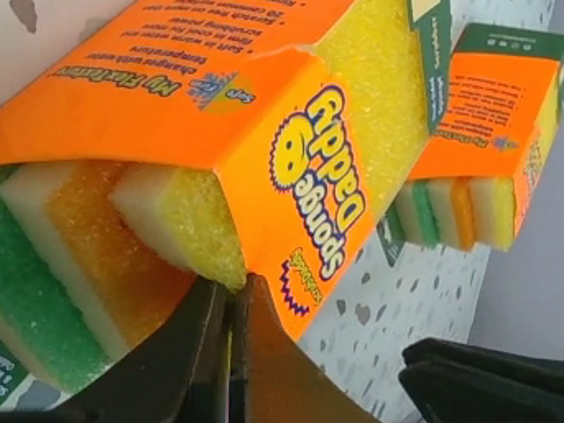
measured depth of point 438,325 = 579 mm
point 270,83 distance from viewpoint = 132 mm
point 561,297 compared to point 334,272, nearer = point 334,272
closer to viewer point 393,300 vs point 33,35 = point 33,35
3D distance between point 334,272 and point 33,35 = 96 mm
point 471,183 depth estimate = 363 mm
